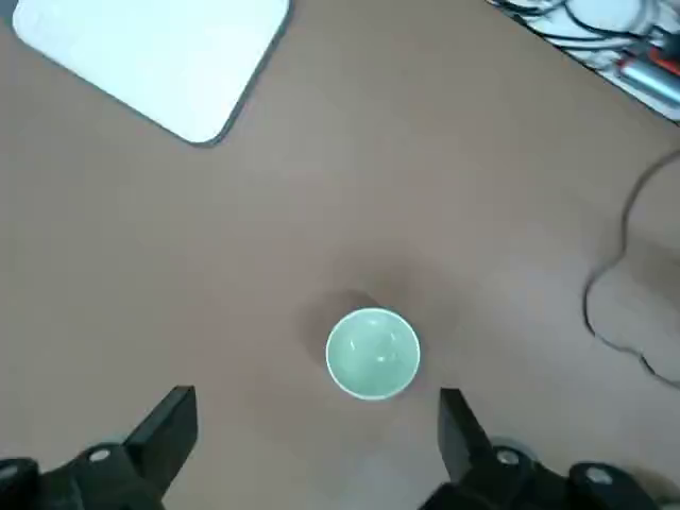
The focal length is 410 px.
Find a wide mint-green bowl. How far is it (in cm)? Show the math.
Position in the image: (372, 347)
Endpoints: (326, 354), (419, 354)
Span in pixels = 419 − 326 = 93 px
Actual span ≈ 12.2 cm
Distance from the camera = focal length × actual span ÷ span in pixels = 410 × 12.2 ÷ 93 = 53.8 cm
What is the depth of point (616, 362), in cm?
57.8
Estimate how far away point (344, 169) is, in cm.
55.6
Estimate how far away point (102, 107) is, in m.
0.552
